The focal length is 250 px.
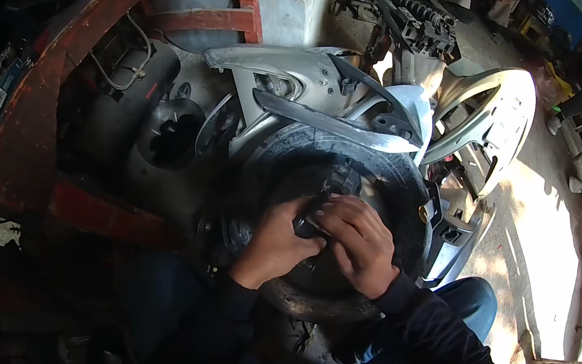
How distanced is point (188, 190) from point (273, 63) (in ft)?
1.55

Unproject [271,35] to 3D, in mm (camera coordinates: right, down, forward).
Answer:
(-64, -556, 819)

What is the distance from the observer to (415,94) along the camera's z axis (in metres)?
0.62

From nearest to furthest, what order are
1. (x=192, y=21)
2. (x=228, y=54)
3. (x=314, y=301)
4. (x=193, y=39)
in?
(x=314, y=301) < (x=228, y=54) < (x=192, y=21) < (x=193, y=39)

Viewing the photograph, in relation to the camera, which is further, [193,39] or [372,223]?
[193,39]

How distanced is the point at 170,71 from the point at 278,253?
778 millimetres

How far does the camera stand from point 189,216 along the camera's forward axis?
724mm

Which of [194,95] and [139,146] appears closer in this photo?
[139,146]

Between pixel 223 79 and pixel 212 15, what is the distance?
11.43 inches

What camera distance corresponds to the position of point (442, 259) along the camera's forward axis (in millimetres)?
634

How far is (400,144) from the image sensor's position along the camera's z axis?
1.744 feet

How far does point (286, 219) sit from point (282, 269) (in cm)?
5.8

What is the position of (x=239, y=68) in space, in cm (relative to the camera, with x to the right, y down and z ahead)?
(-13.6, -31.0, 61.3)

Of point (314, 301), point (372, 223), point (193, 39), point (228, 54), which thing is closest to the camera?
point (372, 223)

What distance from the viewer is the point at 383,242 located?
25.5cm

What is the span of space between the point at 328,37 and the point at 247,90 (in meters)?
0.68

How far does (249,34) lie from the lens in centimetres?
75.4

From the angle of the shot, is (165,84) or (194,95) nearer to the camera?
(165,84)

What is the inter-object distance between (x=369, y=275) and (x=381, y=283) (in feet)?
0.10

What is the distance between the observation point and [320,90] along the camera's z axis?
0.71 m

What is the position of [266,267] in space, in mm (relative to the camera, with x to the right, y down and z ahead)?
(-27, 94, 261)

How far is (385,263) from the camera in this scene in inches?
10.08

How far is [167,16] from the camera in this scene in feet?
2.26
